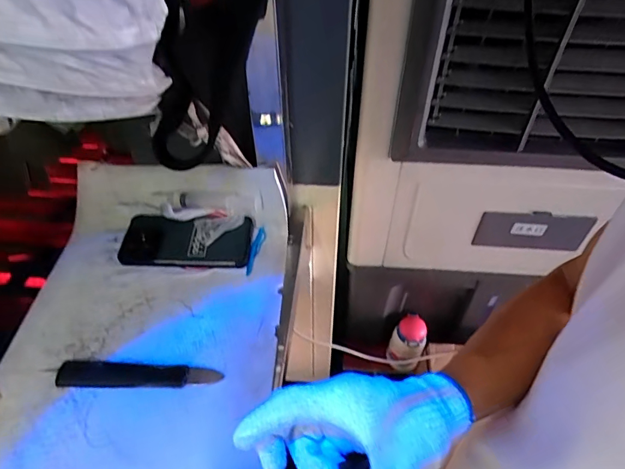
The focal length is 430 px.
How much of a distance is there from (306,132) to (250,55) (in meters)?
0.152

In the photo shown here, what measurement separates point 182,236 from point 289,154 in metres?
0.178

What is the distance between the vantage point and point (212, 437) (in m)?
0.424

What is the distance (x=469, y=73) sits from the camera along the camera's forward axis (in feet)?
1.840

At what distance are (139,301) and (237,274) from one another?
12.0 centimetres

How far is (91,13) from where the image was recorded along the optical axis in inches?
11.41

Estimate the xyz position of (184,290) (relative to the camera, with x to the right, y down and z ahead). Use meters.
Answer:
(-0.158, 0.070, 0.533)

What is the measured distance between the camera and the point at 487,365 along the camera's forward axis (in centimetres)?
39.1

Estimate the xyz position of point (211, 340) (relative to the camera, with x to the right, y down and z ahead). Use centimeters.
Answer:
(-11.4, 12.0, 48.9)

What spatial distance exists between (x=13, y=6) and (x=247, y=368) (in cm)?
36.8

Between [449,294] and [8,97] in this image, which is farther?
[449,294]

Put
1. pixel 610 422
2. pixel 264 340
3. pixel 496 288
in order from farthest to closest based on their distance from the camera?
pixel 496 288 → pixel 264 340 → pixel 610 422

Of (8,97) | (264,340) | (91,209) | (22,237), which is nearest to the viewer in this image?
(8,97)

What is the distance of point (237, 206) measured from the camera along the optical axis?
0.586 meters

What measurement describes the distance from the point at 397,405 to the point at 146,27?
0.342m

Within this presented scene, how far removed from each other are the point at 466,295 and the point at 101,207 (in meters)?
0.728

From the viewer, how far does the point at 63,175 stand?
75.3cm

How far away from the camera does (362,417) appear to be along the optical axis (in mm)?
316

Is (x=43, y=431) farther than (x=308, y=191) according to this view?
No

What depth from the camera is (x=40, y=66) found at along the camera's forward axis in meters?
0.297

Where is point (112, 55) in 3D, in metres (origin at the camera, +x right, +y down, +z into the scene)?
(-0.148, -0.132, 0.319)

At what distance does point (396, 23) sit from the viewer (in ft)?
1.711

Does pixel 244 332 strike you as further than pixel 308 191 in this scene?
No
